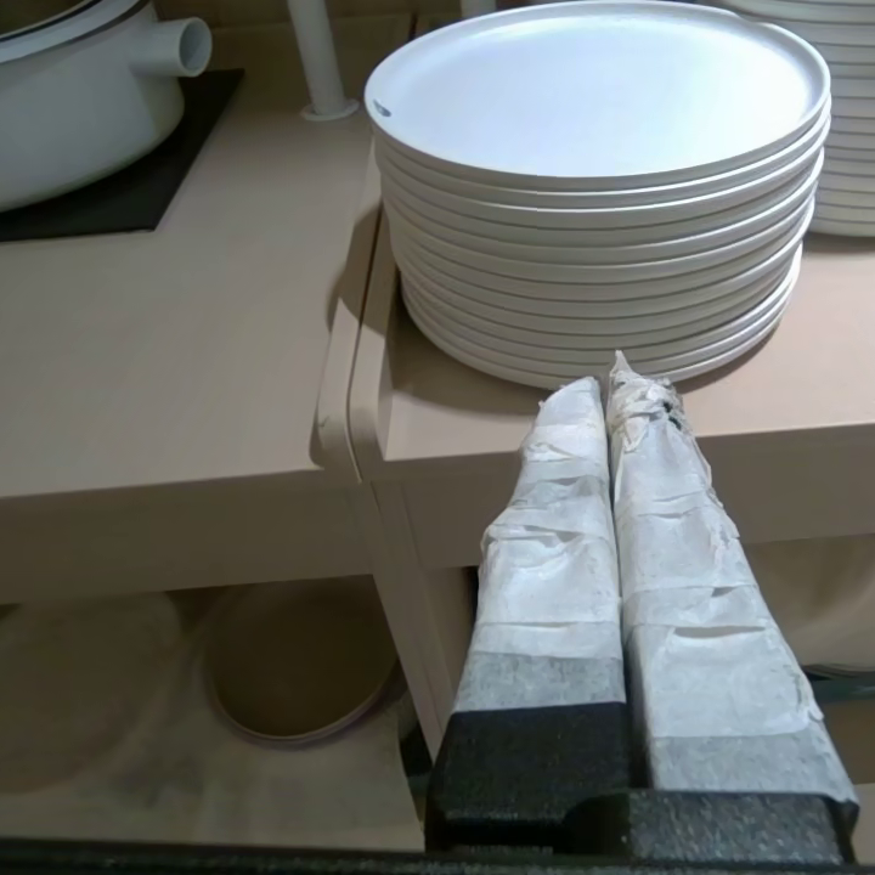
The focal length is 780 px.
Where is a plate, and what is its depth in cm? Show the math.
Position in the image: (599, 95)
Edges: (368, 109), (827, 81)
Size in pixels = sqrt((827 - 368)**2 + (109 - 81)**2) = 460 px
Physical size ~ 22.9 cm
Distance from the camera = focal length * physical size / size in pixels = 780 * 22.9 / 460 = 38.8 cm
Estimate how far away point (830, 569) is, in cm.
64.4
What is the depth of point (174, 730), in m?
0.731
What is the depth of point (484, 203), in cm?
33.9
